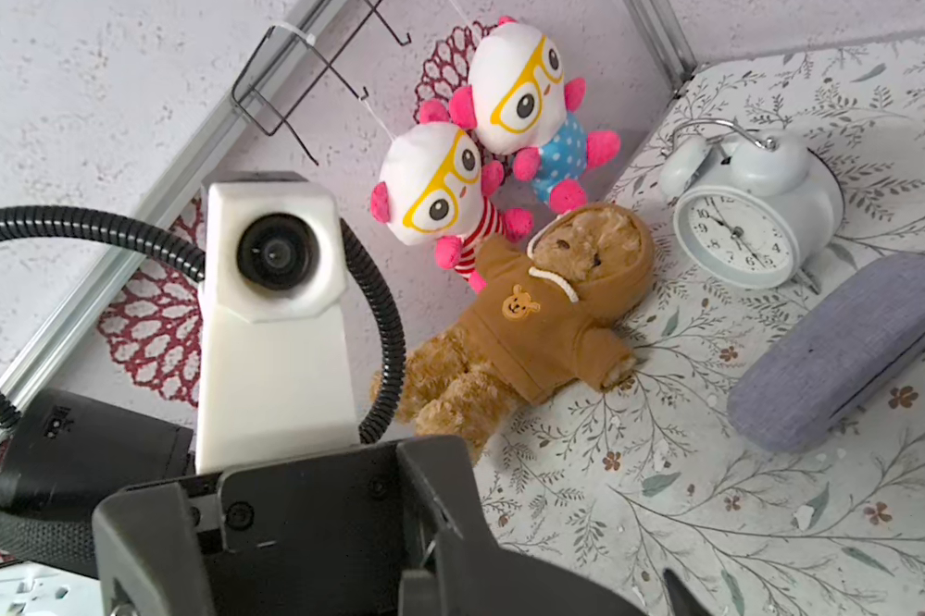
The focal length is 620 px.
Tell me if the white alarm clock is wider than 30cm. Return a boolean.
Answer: false
